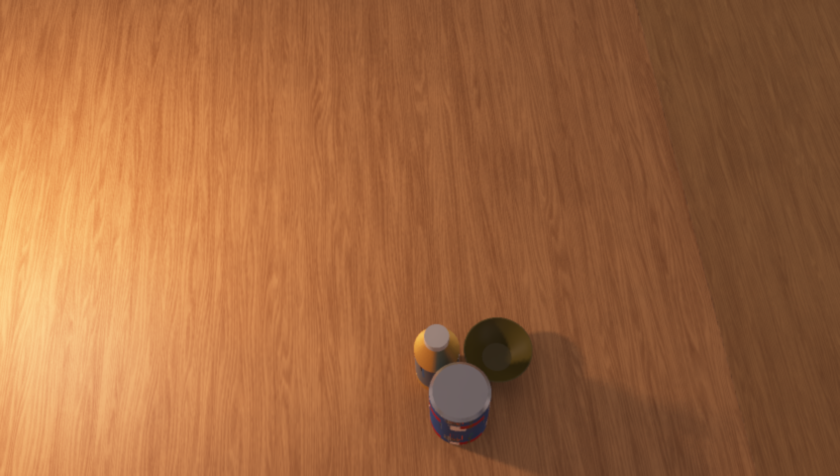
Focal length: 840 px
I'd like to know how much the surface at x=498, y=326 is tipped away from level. 51 deg.
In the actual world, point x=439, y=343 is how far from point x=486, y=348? 14.8 cm.
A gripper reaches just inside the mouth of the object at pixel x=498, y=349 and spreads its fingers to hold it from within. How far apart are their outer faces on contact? 8.7 cm.
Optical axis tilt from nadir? 28 deg.
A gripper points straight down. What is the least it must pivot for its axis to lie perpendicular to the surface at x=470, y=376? 0 deg.
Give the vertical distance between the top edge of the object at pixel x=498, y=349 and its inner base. 2.9 cm.
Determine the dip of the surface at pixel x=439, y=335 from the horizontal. 0 deg.
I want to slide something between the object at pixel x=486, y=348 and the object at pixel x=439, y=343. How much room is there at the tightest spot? 0.9 cm.
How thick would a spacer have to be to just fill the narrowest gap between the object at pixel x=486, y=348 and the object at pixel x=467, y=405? 1.4 cm.
